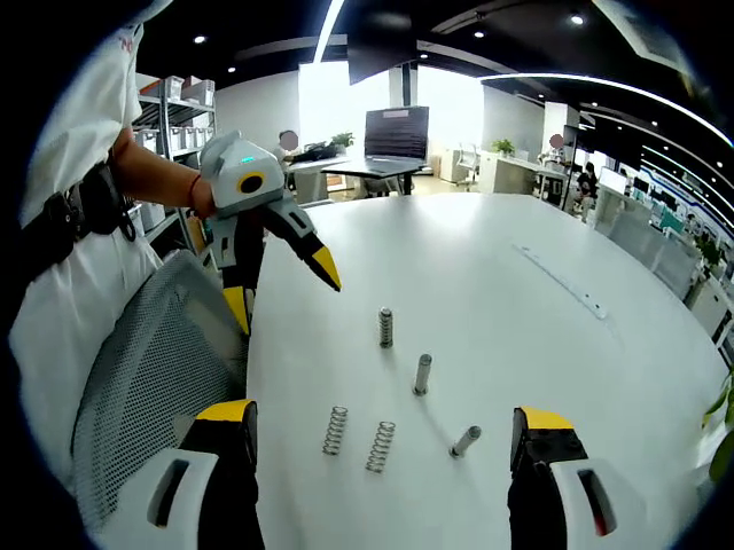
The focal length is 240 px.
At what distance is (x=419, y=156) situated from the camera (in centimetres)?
81.6

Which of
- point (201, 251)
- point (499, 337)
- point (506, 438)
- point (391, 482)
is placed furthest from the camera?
point (201, 251)

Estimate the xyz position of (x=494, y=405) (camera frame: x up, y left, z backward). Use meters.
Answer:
(-0.121, -0.127, -0.222)

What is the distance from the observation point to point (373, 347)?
29.5 cm

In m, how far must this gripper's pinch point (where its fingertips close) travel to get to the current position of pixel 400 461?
0.11

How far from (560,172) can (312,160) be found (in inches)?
149.36

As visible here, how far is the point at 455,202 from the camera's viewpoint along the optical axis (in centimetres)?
77.7

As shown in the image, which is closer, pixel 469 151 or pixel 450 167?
pixel 469 151

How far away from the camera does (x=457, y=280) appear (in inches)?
16.00

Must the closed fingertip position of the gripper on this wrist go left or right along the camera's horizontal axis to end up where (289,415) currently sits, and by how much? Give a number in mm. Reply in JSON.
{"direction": "left", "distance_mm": 96}

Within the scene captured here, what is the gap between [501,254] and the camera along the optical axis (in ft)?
1.58

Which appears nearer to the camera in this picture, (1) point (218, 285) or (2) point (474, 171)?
(1) point (218, 285)

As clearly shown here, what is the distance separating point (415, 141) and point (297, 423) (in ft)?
3.09

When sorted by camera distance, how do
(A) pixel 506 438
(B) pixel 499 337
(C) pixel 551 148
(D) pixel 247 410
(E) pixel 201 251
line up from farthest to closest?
1. (C) pixel 551 148
2. (E) pixel 201 251
3. (B) pixel 499 337
4. (A) pixel 506 438
5. (D) pixel 247 410

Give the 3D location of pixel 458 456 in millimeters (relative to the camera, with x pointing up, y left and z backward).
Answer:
(-154, -76, -182)

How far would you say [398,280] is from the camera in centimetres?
40.7

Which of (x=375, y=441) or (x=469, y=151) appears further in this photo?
(x=469, y=151)

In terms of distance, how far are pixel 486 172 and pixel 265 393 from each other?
4.13m

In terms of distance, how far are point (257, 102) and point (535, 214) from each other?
13.979 feet

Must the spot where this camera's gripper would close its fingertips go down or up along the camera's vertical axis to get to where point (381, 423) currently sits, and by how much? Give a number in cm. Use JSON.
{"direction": "down", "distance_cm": 6.5}

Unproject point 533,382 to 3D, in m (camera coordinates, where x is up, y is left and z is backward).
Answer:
(-0.108, -0.190, -0.238)

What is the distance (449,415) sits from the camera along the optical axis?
22.0 centimetres

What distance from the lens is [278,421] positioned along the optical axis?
21.4cm

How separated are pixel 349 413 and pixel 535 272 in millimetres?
440

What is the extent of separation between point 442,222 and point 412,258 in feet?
0.71

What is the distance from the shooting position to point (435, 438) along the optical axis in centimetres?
20.1

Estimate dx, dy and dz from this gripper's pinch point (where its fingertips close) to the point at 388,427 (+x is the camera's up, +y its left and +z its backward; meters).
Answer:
(-0.068, -0.006, -0.083)
